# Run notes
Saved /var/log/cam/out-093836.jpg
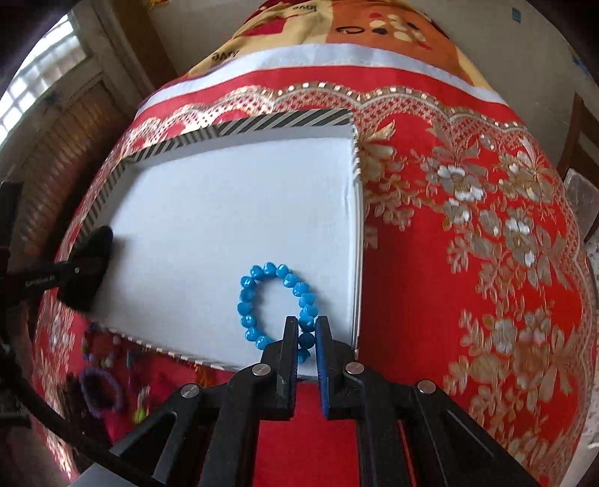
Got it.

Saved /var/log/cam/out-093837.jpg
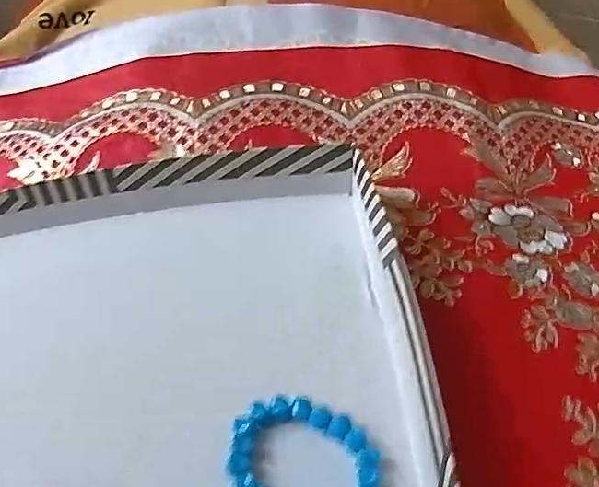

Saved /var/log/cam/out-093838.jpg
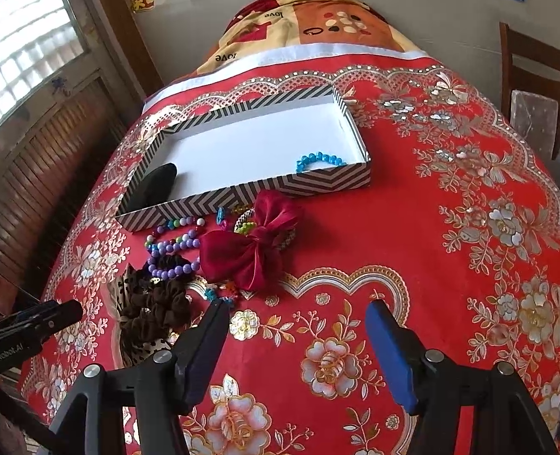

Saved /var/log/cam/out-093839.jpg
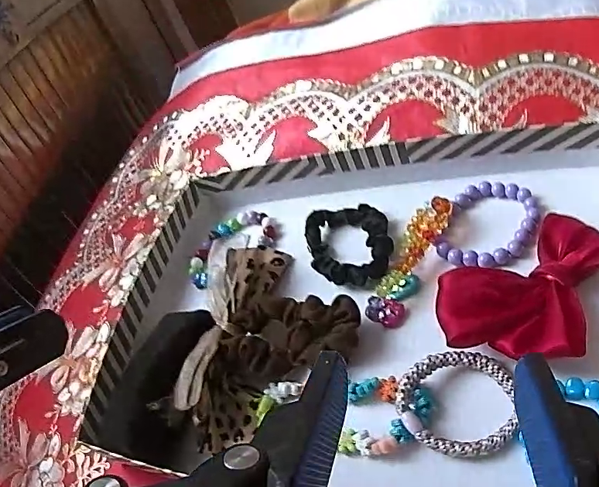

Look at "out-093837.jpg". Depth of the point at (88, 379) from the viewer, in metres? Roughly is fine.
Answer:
0.25m.
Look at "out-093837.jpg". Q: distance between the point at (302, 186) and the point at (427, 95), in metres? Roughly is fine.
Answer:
0.13m.
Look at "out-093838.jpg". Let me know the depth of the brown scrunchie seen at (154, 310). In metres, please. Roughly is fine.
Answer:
0.22m.
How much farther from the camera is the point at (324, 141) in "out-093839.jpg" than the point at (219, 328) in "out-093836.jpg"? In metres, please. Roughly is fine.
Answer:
0.24m.
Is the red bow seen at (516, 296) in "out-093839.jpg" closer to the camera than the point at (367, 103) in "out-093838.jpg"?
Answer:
Yes.
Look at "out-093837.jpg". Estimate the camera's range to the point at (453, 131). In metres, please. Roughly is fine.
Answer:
0.40m.
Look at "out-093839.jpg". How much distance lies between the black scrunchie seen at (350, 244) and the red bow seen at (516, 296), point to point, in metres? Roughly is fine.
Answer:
0.13m.
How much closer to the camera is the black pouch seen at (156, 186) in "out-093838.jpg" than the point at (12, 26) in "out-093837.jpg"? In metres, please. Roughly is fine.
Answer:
0.41m.
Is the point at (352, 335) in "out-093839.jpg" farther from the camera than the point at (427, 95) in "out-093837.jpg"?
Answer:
No.
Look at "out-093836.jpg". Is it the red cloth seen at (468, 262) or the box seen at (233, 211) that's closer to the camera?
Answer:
The red cloth.
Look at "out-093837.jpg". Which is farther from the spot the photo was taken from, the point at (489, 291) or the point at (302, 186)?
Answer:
The point at (302, 186).
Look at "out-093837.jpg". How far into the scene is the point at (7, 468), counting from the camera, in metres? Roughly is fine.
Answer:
0.21m.
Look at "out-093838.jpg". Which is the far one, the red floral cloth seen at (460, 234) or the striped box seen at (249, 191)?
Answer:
The striped box.
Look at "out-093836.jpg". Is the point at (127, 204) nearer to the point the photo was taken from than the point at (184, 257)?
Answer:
No.
